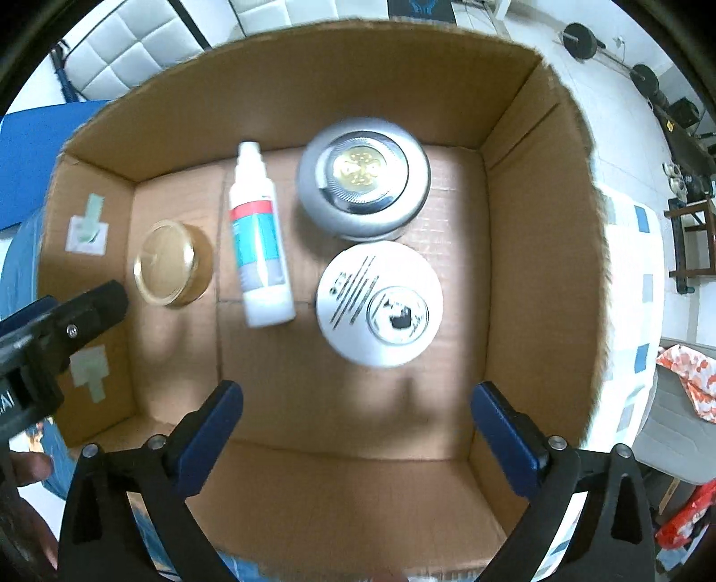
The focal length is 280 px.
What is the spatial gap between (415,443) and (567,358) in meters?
0.135

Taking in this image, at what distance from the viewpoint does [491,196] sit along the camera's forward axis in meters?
0.168

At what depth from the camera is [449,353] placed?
0.183m

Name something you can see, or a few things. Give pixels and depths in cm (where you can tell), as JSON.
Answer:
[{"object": "white spray bottle", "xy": [262, 242], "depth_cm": 16.2}, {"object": "open cardboard box", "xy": [537, 269], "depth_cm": 12.0}, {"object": "red-and-white bag", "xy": [689, 372]}, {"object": "silver round container", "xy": [365, 184], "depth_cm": 12.5}, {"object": "gold round tin", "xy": [172, 263], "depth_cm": 16.6}, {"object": "white cream jar", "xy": [381, 302], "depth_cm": 14.4}]

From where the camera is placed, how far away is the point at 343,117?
0.146 metres

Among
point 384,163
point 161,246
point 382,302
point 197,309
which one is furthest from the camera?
point 197,309

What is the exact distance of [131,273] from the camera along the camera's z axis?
0.657 feet

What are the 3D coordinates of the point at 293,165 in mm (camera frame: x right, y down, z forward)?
(-46, -102, 182)

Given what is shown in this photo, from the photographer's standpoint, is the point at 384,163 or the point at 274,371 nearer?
the point at 384,163

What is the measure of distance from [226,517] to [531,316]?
0.211m

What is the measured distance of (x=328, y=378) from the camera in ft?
0.628

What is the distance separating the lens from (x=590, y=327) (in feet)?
0.259

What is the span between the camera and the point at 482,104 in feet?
0.386

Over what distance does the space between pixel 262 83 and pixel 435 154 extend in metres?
0.126

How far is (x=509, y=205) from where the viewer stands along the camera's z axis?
0.144 metres

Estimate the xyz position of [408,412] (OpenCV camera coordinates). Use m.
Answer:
(0.039, 0.079, 0.188)

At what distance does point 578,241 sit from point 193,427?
158 mm
